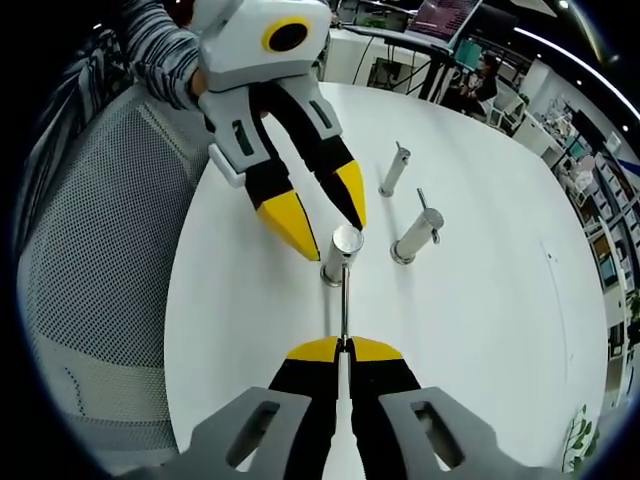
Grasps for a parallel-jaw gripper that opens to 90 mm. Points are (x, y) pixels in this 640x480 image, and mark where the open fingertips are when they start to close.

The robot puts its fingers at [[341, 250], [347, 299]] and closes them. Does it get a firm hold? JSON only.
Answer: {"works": false, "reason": "too_narrow"}

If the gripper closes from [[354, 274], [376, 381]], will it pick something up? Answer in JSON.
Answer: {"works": false, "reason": "finger_hits_object"}

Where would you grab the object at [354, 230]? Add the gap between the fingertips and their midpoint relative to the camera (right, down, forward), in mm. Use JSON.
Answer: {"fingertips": [[312, 266], [367, 260]], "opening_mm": 41, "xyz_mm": [6, 14, 155]}

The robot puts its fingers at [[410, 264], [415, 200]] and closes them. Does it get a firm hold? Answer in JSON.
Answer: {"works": true}

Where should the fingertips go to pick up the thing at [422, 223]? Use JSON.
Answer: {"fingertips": [[401, 193], [430, 273]]}

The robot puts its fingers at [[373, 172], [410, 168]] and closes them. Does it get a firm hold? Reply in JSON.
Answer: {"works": true}

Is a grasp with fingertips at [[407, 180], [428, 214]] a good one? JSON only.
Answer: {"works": false, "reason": "finger_hits_object"}

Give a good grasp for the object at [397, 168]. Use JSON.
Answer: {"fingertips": [[379, 176], [408, 168]]}

